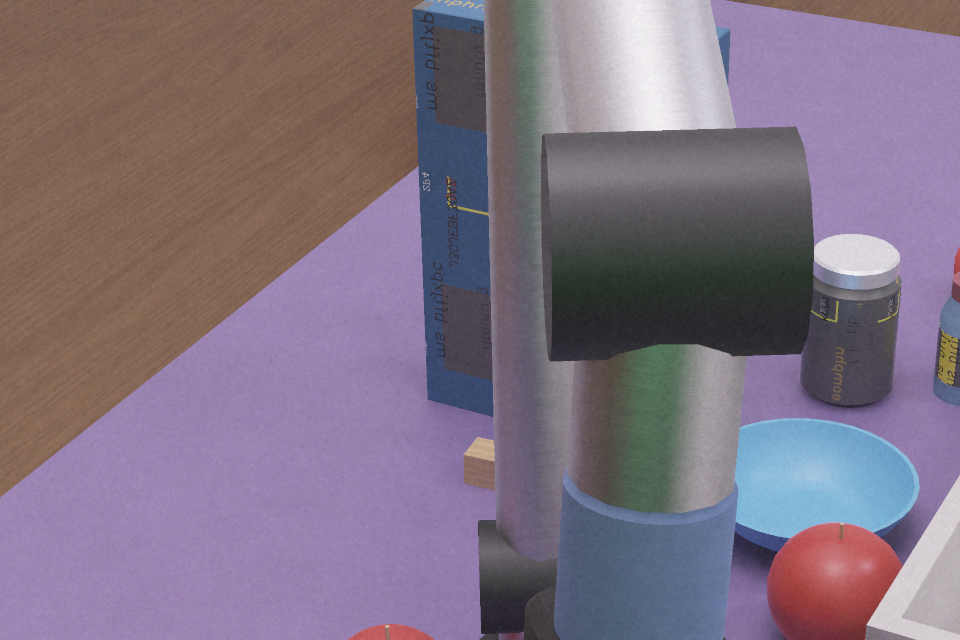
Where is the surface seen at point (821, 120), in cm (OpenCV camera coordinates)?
(31.4, -18.4, 191.5)

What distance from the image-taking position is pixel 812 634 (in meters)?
1.20

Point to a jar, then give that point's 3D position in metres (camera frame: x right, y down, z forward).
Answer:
(852, 321), at (0.257, 0.001, 1.436)

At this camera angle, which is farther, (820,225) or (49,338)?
(49,338)

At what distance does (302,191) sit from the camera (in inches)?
127.46

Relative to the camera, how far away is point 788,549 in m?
1.22

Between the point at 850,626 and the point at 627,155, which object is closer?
the point at 627,155

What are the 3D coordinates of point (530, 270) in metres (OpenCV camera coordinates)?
(0.026, -0.026, 1.072)

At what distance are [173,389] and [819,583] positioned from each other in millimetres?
541

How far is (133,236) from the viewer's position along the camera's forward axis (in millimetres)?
3114

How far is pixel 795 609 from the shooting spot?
119.8 cm

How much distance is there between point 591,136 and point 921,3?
347.3 cm

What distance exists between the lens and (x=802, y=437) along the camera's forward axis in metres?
1.39

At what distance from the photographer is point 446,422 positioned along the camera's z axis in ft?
4.83

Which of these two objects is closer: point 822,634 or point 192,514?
point 822,634

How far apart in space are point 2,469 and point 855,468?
1453mm

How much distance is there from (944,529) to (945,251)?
0.58 metres

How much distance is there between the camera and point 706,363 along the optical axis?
55.7 cm
